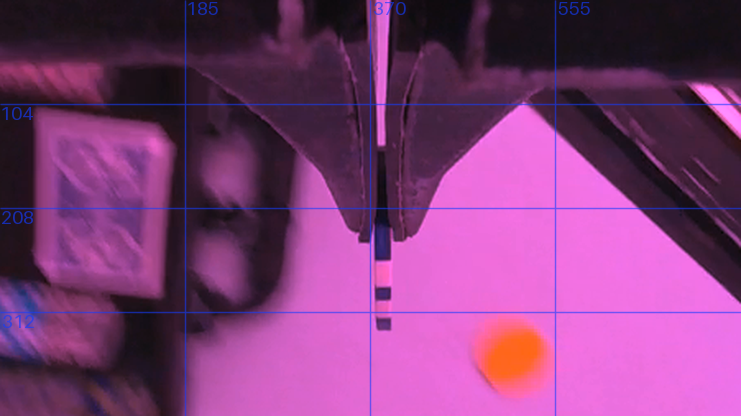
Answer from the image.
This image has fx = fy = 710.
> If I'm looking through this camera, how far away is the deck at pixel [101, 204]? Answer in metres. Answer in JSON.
{"answer_m": 0.40}
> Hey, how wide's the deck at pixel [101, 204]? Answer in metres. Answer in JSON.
{"answer_m": 0.07}
